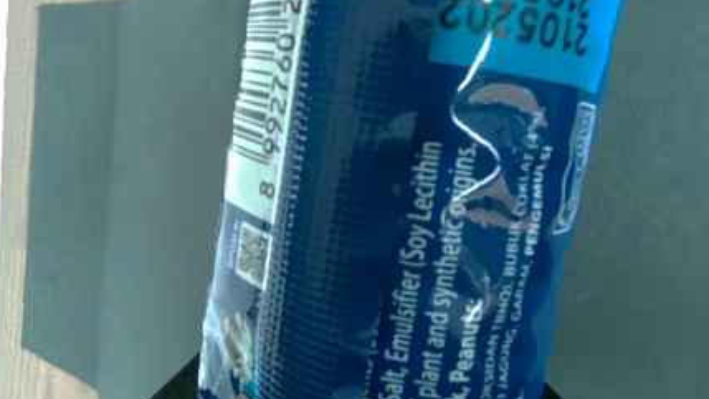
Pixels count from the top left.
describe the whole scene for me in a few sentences a shiny blue plastic food packet fills the middle of the view, with a barcode, a small qr code and white ingredient text running up its side. behind it is a dark grey-green surface, with a strip of something pale and wood-like at the left edge. dark shapes poke in at the bottom on both sides of the packet.
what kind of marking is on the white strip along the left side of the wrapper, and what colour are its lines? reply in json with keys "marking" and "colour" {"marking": "barcode", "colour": "black"}
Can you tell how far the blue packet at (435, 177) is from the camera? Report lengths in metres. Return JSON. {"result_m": 0.059}
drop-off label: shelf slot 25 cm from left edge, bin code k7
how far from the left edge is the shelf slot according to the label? 25 cm
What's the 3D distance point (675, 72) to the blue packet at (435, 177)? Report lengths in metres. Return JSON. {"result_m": 0.119}
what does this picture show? a close-up of a crinkly blue snack wrapper with a barcode and ingredient text, in front of a dark grey-green surface.
